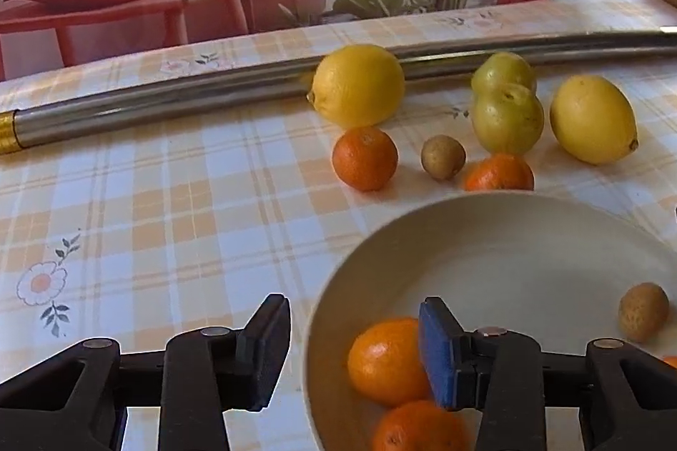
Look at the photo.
**Question:** Which side edge of the image, right or left, would the small brown fruit near (442, 154) reach first if pushed sideways along the shortest route out?
**Answer:** right

**Question:** Would the small brown fruit near (442, 154) be in the half of this photo touching the neighbouring image if the neighbour went on the left?
**Answer:** no

